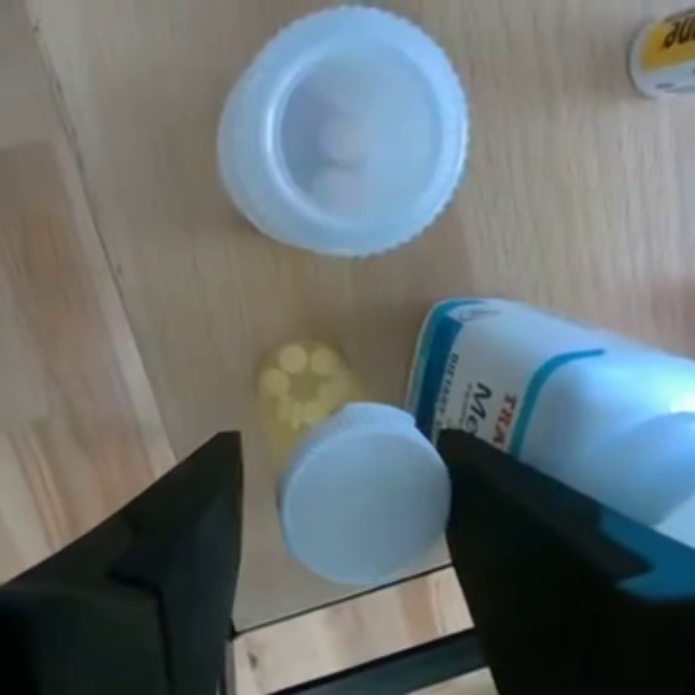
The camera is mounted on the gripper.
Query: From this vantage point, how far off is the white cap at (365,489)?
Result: approx. 8.9 centimeters
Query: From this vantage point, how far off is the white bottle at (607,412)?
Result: approx. 8.9 centimeters
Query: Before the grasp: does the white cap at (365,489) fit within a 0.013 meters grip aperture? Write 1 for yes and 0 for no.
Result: 0
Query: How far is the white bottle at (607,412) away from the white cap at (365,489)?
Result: approx. 3.6 centimeters
